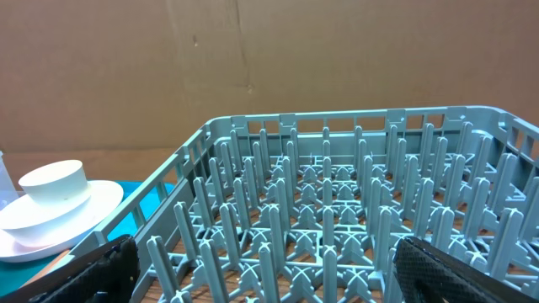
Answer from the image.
What side-to-side motion aligns the claw with the grey dish rack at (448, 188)? Report lengths in inches.
9 right

How far must the jaws travel forward to reach the level of the grey dish rack? Report lengths in inches.
9

